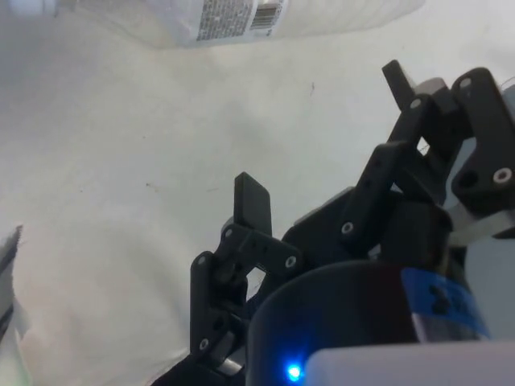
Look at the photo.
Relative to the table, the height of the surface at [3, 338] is 1.9 cm.
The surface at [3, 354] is 2.9 cm above the table.
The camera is 24.2 cm above the table.
